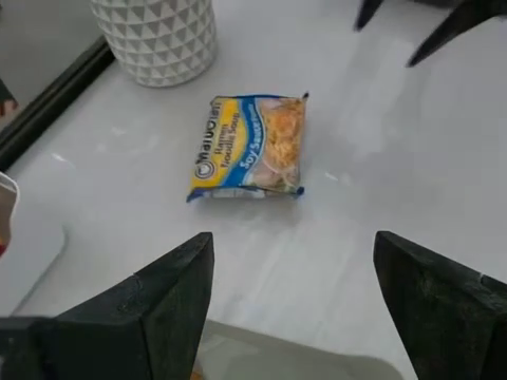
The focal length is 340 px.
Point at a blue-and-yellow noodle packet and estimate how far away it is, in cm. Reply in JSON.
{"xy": [246, 168], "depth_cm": 32.3}
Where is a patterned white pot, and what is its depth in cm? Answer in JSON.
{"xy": [160, 31], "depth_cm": 35.1}
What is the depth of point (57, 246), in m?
0.31
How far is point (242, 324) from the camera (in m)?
0.28
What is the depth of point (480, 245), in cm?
30.6
